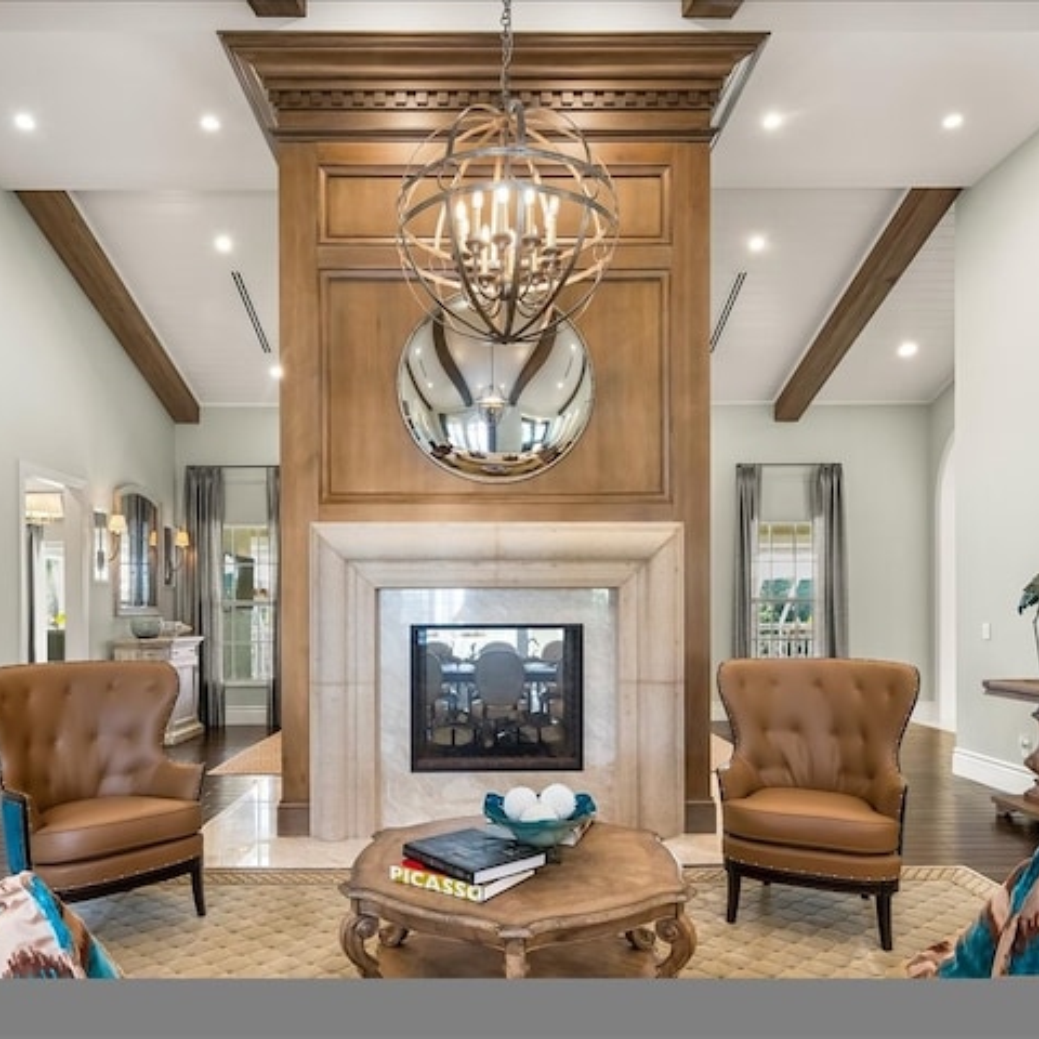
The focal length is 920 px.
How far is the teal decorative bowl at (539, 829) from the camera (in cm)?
273.2
